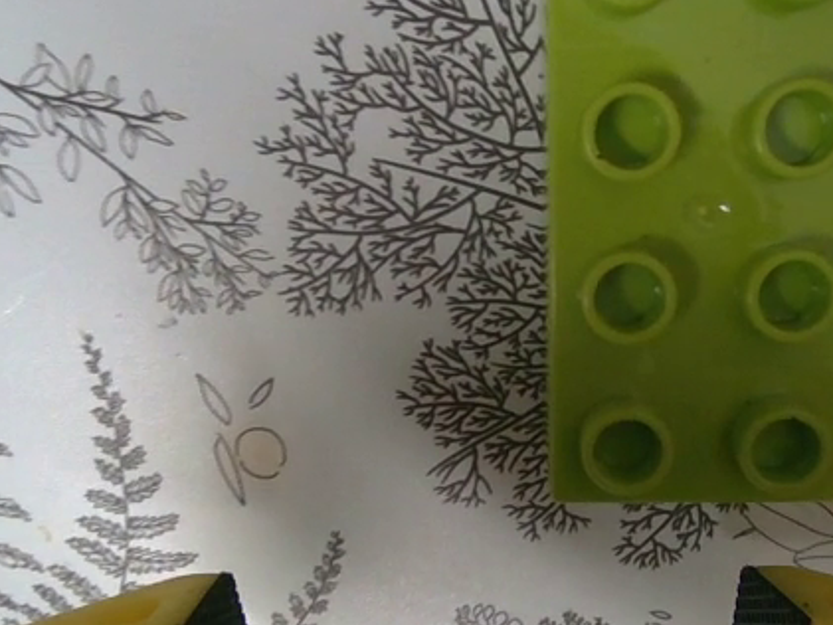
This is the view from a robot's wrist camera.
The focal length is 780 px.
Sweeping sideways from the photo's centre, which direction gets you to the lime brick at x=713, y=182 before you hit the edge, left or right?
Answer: right
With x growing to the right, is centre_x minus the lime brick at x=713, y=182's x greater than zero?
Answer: no
